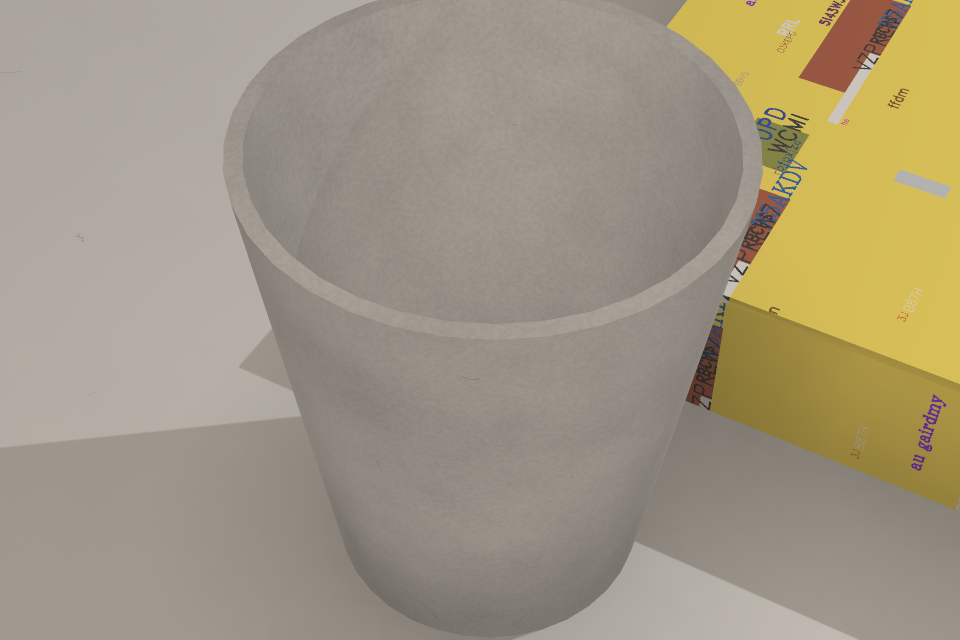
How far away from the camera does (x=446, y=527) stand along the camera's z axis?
274 mm

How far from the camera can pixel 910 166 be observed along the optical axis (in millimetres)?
347

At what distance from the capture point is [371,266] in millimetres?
309

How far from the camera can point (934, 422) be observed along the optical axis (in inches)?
12.37

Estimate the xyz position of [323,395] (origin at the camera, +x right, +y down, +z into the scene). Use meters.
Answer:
(-0.025, 0.012, 0.260)

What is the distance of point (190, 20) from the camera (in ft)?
1.43

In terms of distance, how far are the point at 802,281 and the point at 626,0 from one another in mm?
145

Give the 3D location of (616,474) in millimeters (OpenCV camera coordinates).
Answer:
(23, 25, 271)

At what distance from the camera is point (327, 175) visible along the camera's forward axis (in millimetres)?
290

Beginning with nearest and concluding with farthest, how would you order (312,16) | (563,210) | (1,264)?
(563,210)
(1,264)
(312,16)

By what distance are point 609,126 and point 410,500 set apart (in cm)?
7.6

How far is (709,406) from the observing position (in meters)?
0.34

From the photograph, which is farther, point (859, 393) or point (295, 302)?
point (859, 393)

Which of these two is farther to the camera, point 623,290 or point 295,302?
point 623,290

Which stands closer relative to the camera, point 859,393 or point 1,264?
point 859,393

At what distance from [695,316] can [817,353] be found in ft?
0.26

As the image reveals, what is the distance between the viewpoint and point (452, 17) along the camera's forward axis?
0.938 ft

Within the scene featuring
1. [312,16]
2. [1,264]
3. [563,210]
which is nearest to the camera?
[563,210]

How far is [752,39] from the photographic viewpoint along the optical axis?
377mm

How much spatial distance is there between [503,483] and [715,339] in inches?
3.32

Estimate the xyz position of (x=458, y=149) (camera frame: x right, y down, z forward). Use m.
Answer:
(-0.004, -0.031, 0.303)

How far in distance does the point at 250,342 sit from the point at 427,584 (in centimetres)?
8.7

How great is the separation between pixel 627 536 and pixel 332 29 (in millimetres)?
105
